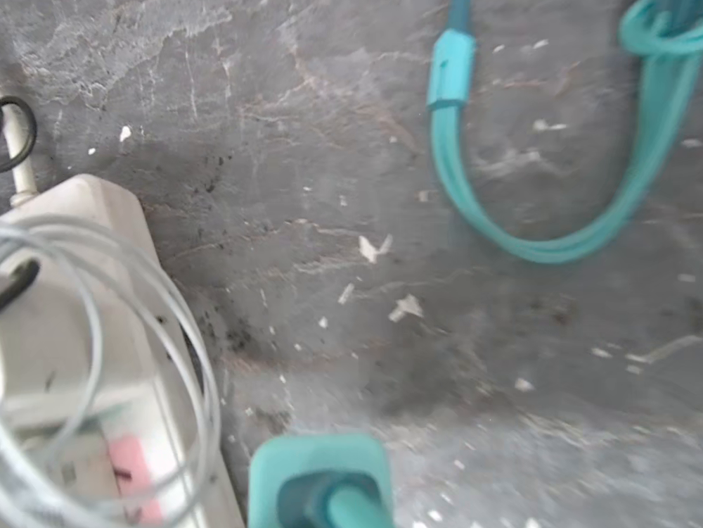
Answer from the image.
Prompt: Let me know whether pixel (555, 19) is farther from the camera than 24cm. True or false?
Response: False

Prompt: Say which is nearer to the lens: pixel (30, 162) or pixel (539, 381).
Response: Pixel (539, 381)

Prompt: I need to know if pixel (174, 363) is closer than 30cm to the camera. True or false?
Response: True

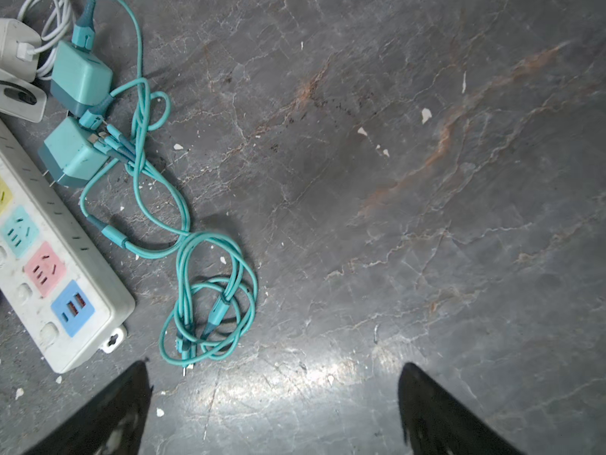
Prompt: Let me know whether pixel (144, 339) is farther from the camera than 53cm. True or false?
Response: False

Prompt: I need to know if pixel (260, 33) is closer than 45cm to the camera. True or false?
Response: True

